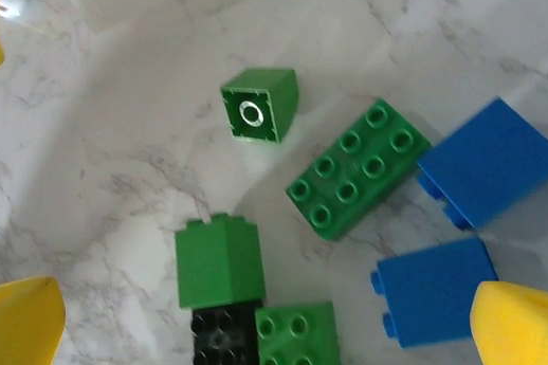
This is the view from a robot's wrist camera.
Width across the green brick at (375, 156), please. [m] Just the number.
0.033

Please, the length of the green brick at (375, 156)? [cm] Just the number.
6.1

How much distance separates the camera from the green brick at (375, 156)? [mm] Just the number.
178

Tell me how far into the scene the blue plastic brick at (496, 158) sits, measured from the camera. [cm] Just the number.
14.9

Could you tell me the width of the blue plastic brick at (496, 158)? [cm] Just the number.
3.9

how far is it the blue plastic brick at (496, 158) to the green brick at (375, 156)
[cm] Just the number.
4.7

